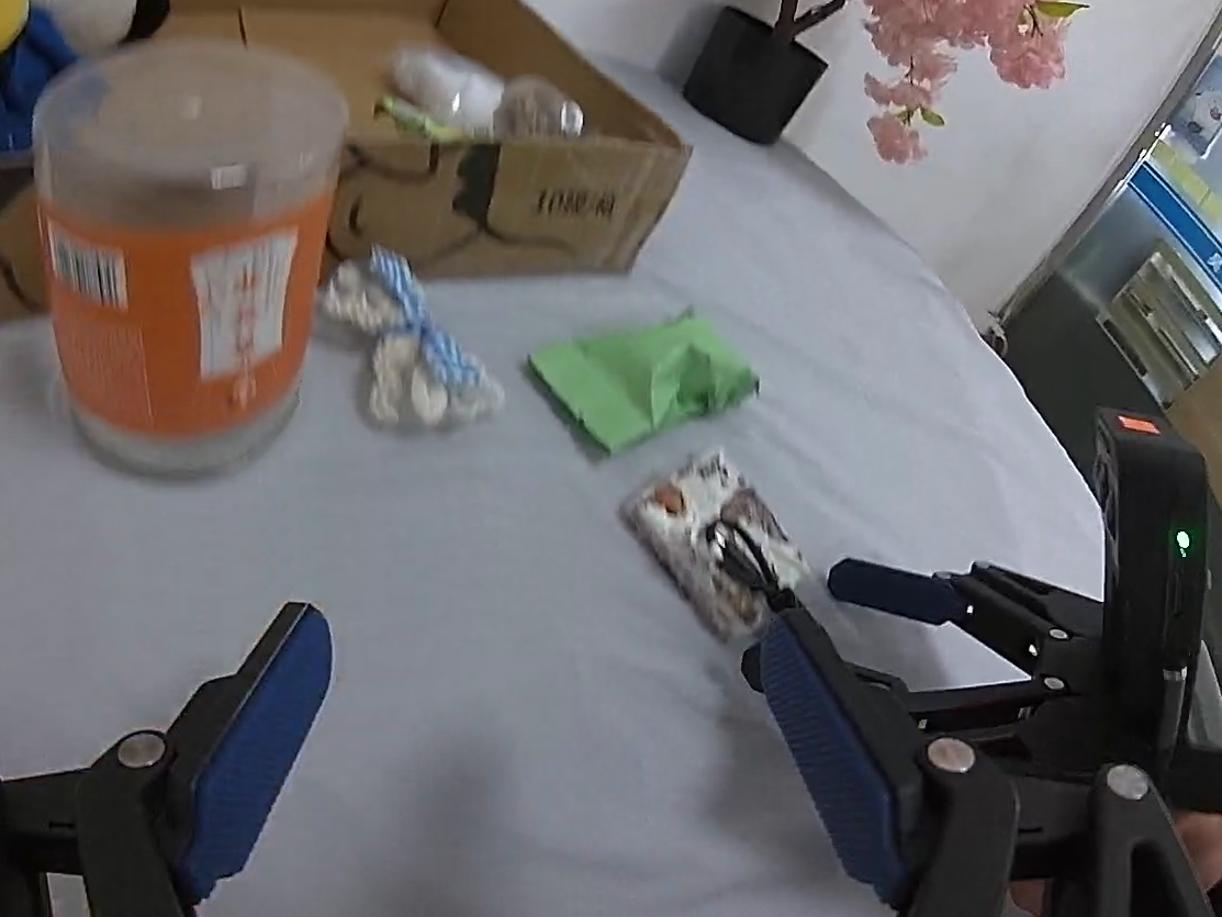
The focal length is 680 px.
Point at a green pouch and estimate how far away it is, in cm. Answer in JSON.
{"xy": [645, 379], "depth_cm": 25.7}
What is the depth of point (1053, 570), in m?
0.337
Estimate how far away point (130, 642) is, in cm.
14.8
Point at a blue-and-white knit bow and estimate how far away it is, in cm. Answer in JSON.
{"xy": [408, 351], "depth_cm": 22.2}
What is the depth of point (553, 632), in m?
0.199
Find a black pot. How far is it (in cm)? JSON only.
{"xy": [760, 71], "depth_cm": 55.4}
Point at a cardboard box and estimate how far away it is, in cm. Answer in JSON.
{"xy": [518, 220], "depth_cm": 27.5}
